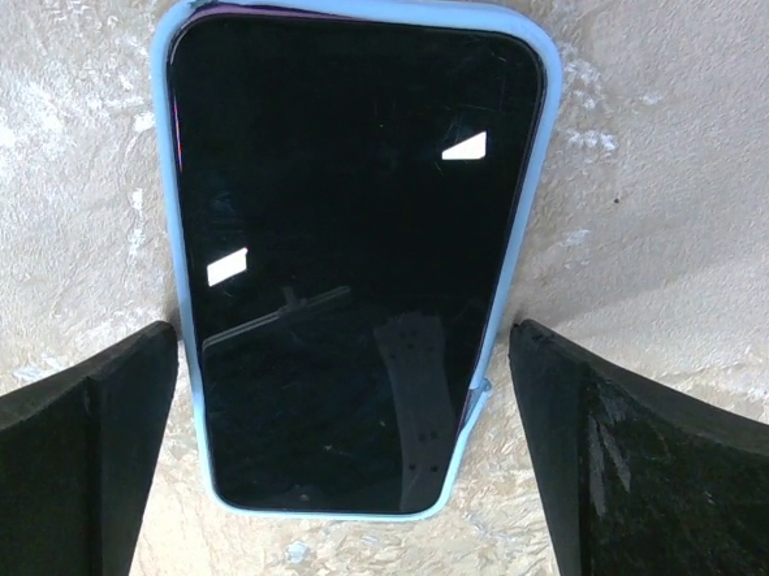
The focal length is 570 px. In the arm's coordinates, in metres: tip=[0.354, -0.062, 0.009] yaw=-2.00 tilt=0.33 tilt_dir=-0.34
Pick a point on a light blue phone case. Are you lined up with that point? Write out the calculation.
Light blue phone case: pixel (436, 13)
Going straight down, the gripper lands at: (342, 330)
Offset right in the picture ≈ 0.018 m
Offset up in the picture ≈ 0.079 m
Picture right, in the arm's axes = (cos(yaw), sin(yaw)) = (cos(-2.00), sin(-2.00)) = (-0.416, -0.909)
Picture up, in the arm's axes = (-sin(yaw), cos(yaw)) = (0.909, -0.416)
Move = offset right × picture right + offset up × picture up = 0.018 × (-0.416, -0.909) + 0.079 × (0.909, -0.416) = (0.064, -0.049) m
Goal = tip + move = (0.354, -0.062) + (0.064, -0.049) = (0.418, -0.111) m
Length of the move = √(0.064² + (-0.049)²) = 0.081 m
Lined up (within 0.02 m)? 0.081 ≥ 0.02, so no
